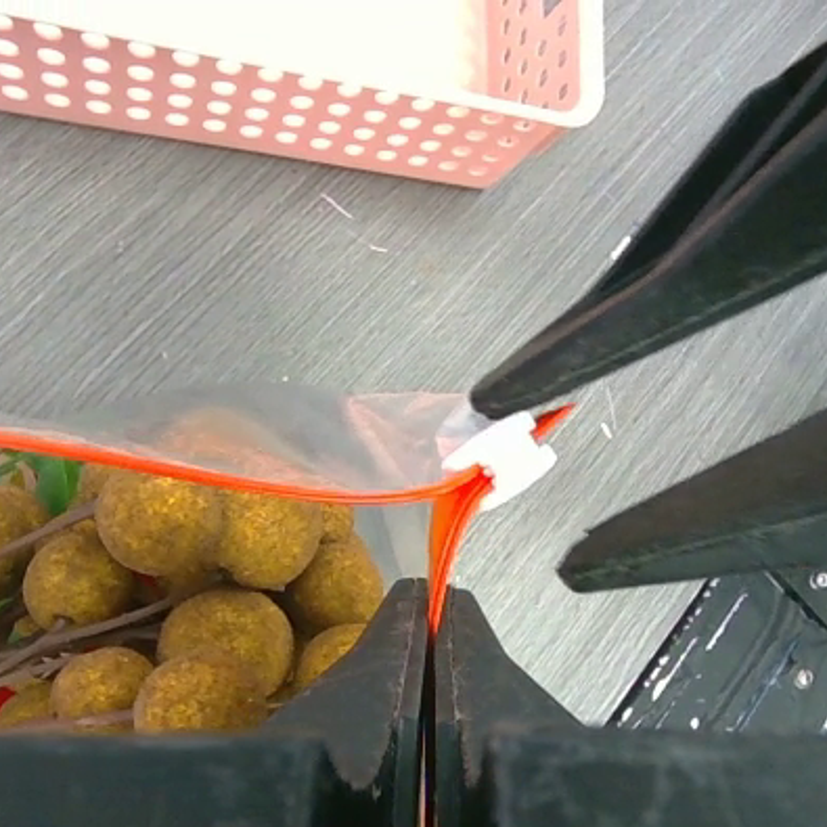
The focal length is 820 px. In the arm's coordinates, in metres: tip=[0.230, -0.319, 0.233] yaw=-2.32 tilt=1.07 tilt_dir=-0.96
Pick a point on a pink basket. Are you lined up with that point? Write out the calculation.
Pink basket: pixel (444, 95)
Going straight down, the gripper lands at: (249, 612)
Offset right in the picture ≈ 0.049 m
Offset up in the picture ≈ 0.193 m
Picture right, in the arm's axes = (cos(yaw), sin(yaw)) = (cos(-2.32), sin(-2.32)) = (-0.681, -0.732)
Picture up, in the arm's axes = (-sin(yaw), cos(yaw)) = (0.732, -0.681)
Move = offset right × picture right + offset up × picture up = 0.049 × (-0.681, -0.732) + 0.193 × (0.732, -0.681) = (0.108, -0.167) m
New position = tip + move = (0.230, -0.319) + (0.108, -0.167) = (0.338, -0.486) m
Distance to move = √(0.108² + (-0.167)²) = 0.199 m
Lined up (within 0.02 m)? 0.199 ≥ 0.02, so no
